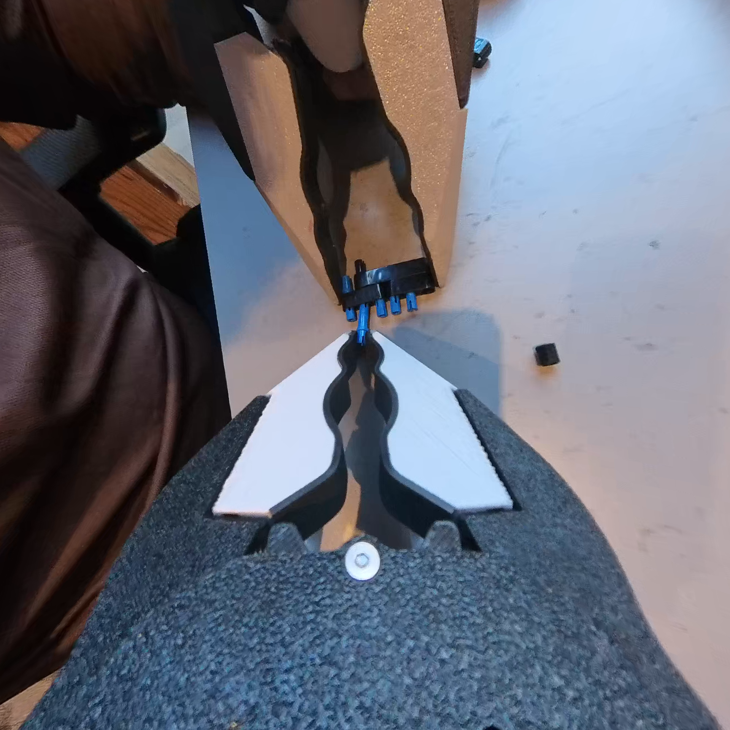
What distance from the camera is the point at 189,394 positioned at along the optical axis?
0.233 meters

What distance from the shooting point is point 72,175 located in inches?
11.67

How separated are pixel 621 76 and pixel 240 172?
0.694ft

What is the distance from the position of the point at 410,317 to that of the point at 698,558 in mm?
134

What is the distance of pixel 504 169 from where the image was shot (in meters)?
0.149

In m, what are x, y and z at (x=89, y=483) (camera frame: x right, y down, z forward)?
(-0.161, 0.069, 0.179)

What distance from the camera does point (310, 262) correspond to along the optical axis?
0.144 m

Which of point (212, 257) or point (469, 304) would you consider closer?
point (469, 304)

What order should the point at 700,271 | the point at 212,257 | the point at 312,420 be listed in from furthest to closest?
the point at 212,257 > the point at 700,271 > the point at 312,420

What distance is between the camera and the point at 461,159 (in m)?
0.113

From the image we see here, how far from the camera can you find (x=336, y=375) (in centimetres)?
10.3

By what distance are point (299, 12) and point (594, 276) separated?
0.491ft

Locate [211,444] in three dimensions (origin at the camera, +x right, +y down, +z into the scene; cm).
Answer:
(-3.9, 2.0, 7.8)

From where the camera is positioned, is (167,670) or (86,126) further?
(86,126)

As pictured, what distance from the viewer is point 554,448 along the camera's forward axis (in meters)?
0.121

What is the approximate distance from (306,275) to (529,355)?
121mm

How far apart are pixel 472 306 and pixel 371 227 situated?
7.1 centimetres

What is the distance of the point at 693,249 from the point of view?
11.9 cm

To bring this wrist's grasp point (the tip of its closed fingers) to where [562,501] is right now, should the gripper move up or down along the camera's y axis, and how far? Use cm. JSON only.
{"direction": "down", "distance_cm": 4.3}

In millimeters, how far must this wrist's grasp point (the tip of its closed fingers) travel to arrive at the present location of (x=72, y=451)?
177

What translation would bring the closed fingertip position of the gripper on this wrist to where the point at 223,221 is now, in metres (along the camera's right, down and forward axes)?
(-0.093, -0.081, 0.050)

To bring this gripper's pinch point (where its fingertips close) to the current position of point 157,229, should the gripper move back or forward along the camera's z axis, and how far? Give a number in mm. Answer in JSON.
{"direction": "forward", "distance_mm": 678}

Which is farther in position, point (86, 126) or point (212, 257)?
point (86, 126)

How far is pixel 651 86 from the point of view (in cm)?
13.5

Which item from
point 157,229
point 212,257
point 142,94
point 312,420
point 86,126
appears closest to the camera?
point 312,420

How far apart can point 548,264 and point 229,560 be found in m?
0.154

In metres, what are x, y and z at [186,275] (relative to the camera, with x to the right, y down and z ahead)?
(-0.189, -0.096, 0.326)
